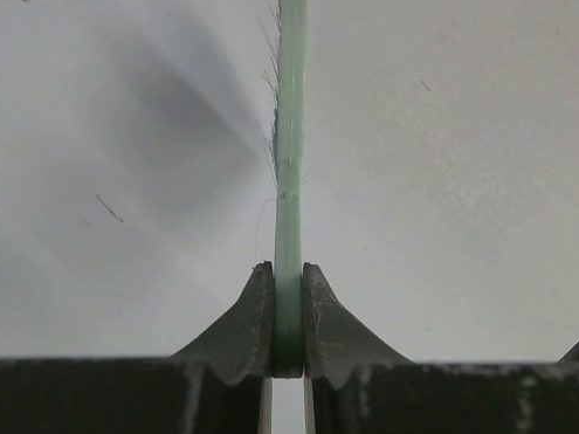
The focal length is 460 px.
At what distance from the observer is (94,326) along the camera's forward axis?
31.1 centimetres

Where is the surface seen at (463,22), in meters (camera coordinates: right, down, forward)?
(0.129, -0.144, 0.329)

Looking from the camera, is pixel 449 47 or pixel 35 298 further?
pixel 449 47

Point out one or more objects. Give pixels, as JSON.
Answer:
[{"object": "brush", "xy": [289, 133]}]

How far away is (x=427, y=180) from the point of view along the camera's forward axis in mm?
334

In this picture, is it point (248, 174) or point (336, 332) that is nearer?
point (336, 332)

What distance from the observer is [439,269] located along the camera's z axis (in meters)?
0.339

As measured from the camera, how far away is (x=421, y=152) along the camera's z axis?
0.332 m

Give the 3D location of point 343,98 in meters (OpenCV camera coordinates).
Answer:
(0.039, -0.084, 0.322)

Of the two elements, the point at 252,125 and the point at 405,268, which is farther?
the point at 405,268

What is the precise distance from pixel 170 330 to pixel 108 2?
225 mm

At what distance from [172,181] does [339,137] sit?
121 mm

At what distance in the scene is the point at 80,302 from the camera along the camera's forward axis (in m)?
0.308

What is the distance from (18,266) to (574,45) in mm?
436

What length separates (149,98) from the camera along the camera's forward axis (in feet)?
1.001

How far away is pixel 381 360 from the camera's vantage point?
0.074 m

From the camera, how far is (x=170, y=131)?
308 millimetres

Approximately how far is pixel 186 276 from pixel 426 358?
0.619 ft
